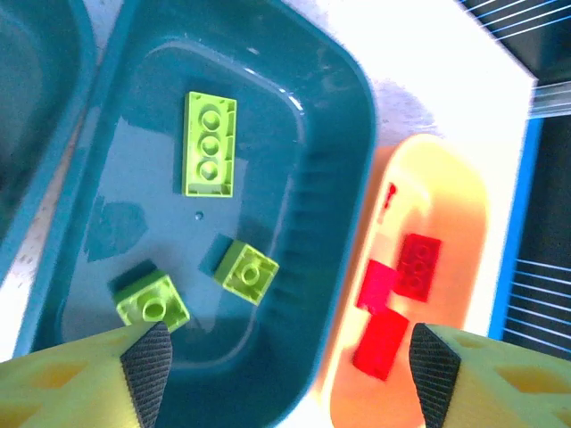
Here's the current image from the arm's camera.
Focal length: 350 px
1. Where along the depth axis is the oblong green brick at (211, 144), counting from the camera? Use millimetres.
225 millimetres
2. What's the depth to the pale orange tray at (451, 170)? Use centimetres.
32.1 centimetres
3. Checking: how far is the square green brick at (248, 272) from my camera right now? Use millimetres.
243 millimetres
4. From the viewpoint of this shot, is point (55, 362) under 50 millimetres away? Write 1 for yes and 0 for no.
0
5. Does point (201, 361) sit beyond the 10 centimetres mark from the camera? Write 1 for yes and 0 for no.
1
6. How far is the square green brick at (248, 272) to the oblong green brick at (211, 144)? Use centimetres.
9.1 centimetres
